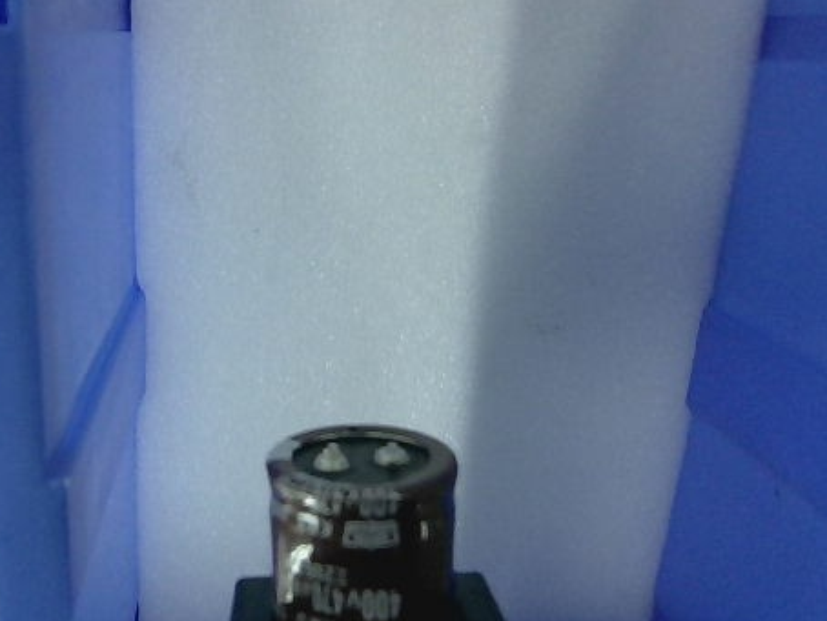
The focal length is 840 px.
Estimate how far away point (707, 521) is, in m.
0.26
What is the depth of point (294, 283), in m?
0.26
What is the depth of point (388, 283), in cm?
25.7
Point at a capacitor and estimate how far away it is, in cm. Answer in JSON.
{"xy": [361, 492], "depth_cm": 12.3}
